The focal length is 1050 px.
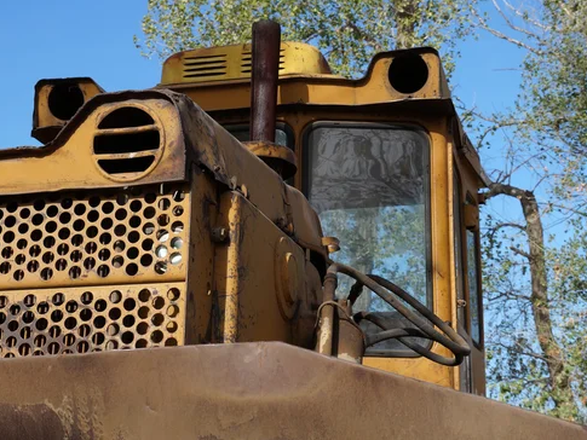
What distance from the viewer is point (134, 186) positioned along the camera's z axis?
2282 mm

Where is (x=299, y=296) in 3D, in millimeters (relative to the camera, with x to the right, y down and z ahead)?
(16, 208, 2841)

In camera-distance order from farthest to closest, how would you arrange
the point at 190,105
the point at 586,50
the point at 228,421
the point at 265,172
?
the point at 586,50 → the point at 265,172 → the point at 190,105 → the point at 228,421

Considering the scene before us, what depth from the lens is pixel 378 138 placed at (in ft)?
13.1

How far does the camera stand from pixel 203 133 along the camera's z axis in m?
2.36

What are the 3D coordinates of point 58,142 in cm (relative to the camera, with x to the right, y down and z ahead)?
(-53, -17, 236)

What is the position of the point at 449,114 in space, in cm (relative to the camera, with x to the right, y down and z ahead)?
(59, -40, 395)

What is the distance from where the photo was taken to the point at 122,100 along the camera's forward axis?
91.3 inches

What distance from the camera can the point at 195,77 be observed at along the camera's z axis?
14.4 ft

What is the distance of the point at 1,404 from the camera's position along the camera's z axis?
2016 mm

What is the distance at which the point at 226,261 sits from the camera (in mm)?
2368

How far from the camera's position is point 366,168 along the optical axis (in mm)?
4006

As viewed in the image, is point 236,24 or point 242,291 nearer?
point 242,291

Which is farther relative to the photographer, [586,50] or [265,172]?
[586,50]

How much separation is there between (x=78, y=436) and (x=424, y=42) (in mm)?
14302

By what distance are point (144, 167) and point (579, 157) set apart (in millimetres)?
13350

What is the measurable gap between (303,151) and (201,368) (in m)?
2.16

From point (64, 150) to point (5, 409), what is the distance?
0.62 metres

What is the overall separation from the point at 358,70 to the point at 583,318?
17.3 ft

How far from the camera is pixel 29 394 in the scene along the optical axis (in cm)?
200

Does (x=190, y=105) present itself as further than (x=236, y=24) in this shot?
No

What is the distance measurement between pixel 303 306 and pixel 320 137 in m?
1.27

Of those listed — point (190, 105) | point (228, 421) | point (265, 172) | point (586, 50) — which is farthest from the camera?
point (586, 50)
